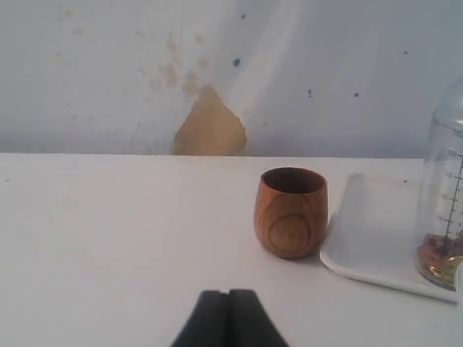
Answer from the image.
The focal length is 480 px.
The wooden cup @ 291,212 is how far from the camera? 40 centimetres
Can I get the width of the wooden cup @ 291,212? 6 centimetres
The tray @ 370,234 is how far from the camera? 46 centimetres
